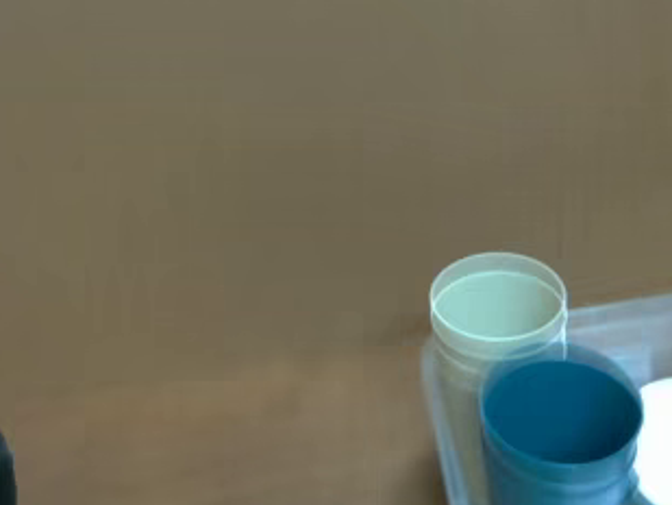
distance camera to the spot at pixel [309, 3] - 55.5 cm
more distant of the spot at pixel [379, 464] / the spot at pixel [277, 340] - the spot at pixel [277, 340]
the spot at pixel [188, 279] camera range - 70.4 cm
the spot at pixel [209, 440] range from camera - 69.9 cm
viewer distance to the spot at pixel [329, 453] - 66.1 cm
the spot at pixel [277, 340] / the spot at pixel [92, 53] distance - 34.2 cm
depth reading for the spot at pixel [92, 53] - 56.9 cm
